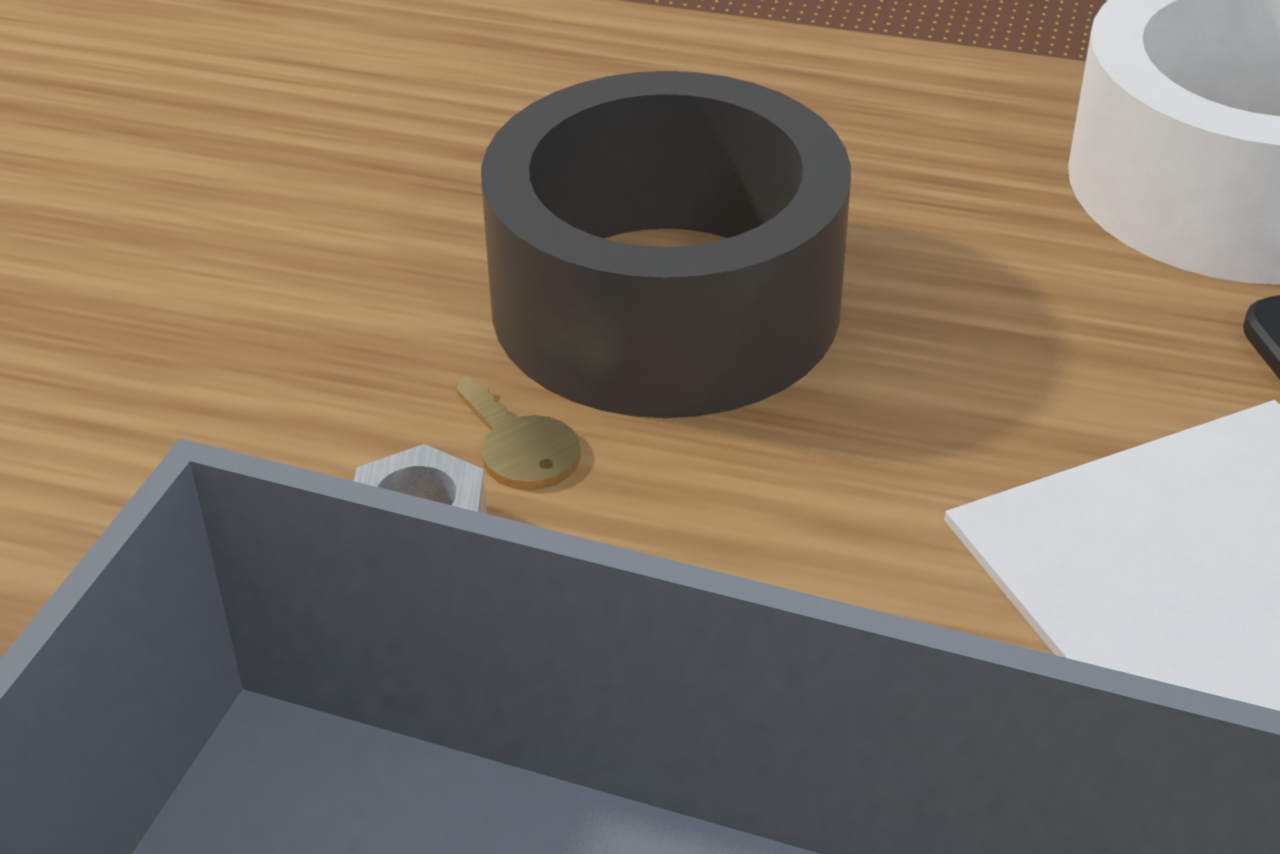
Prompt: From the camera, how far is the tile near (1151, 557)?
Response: 458 millimeters

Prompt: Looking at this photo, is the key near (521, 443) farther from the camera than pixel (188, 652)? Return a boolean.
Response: true

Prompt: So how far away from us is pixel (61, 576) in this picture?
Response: 461 millimeters

